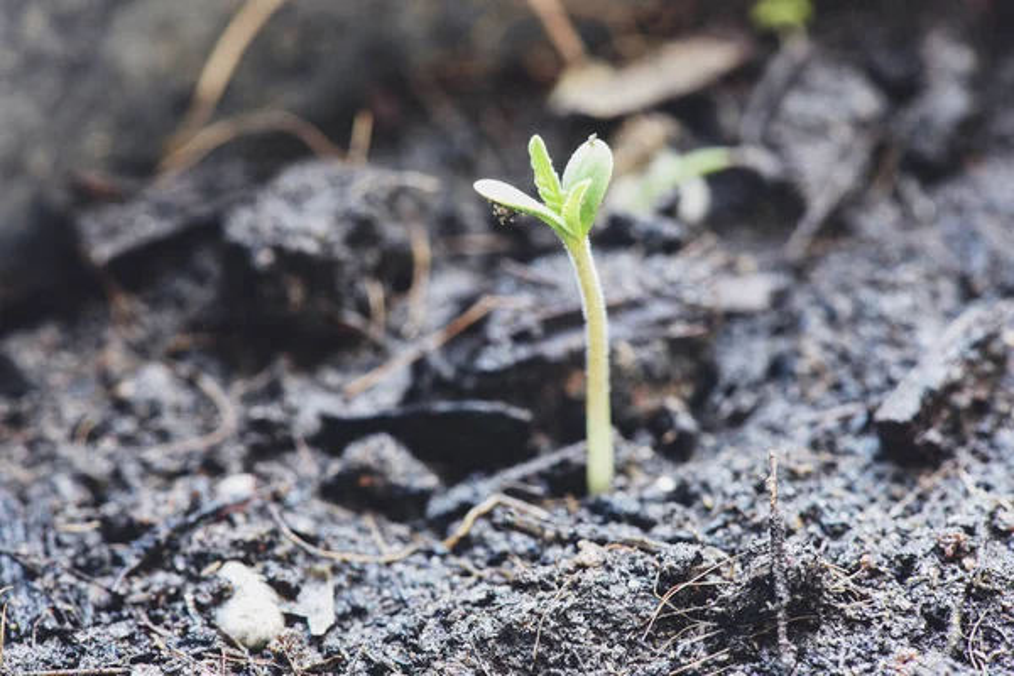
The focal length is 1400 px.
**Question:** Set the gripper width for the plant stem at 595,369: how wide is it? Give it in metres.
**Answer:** 0.003 m

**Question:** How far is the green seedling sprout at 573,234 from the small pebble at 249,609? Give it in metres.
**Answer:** 0.066 m

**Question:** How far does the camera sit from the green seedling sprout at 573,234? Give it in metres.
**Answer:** 0.183 m

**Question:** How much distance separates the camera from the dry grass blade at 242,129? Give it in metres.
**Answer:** 0.272 m

